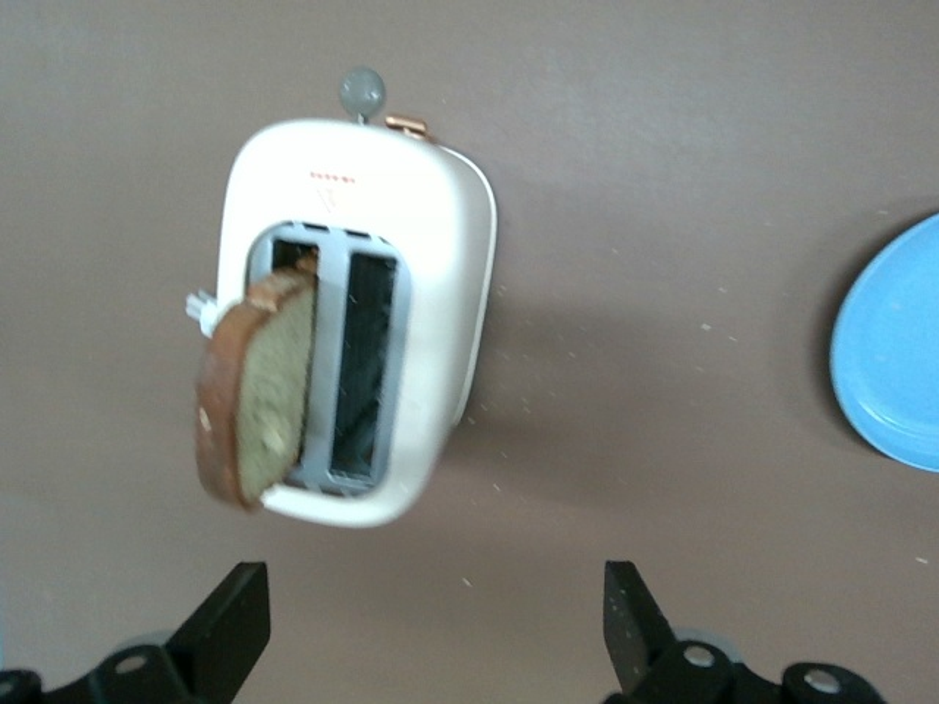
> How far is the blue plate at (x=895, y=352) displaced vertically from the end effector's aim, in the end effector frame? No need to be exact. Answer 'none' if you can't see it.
I'd say 4 centimetres up.
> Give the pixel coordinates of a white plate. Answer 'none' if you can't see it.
none
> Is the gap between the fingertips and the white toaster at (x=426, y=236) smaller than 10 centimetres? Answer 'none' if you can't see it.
no
